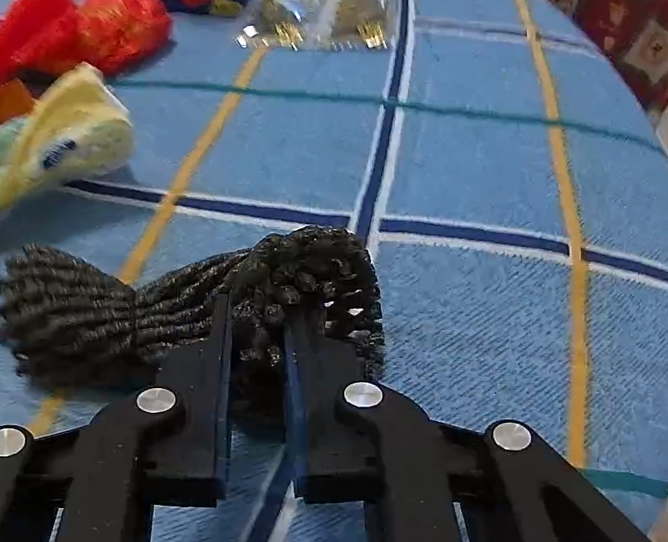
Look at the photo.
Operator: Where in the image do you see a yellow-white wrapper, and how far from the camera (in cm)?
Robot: 3,180, 15 cm
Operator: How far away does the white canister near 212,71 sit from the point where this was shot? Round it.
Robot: The camera can't see the white canister from here.
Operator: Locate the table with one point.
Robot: 477,156
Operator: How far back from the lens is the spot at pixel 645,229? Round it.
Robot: 17 cm
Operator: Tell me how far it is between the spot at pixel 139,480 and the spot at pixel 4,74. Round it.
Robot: 27 cm
